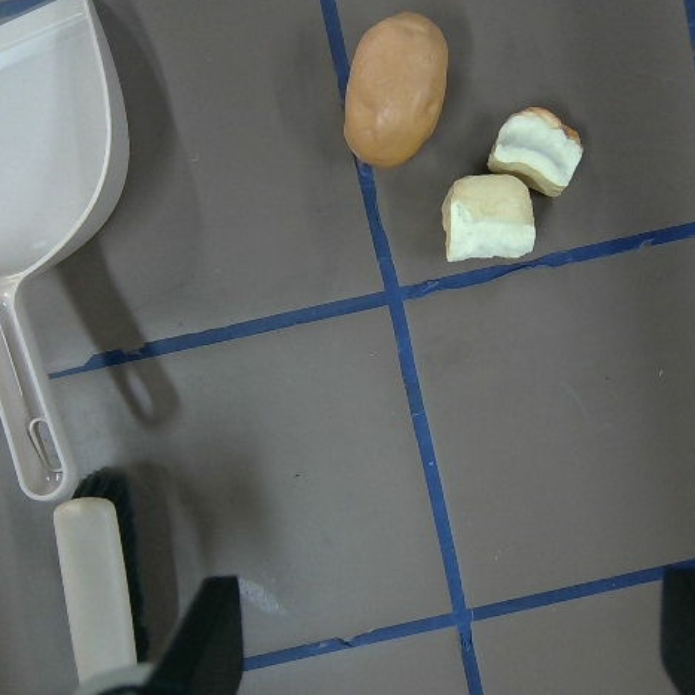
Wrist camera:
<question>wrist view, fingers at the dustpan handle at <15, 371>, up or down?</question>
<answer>In image space, the end effector points at the dustpan handle at <15, 371> after moving up.</answer>
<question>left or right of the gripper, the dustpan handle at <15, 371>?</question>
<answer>To line up with the dustpan handle at <15, 371>, the gripper must shift left.</answer>
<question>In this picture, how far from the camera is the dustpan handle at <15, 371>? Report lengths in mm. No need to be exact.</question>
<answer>The dustpan handle at <15, 371> has a depth from the camera of 401 mm.</answer>
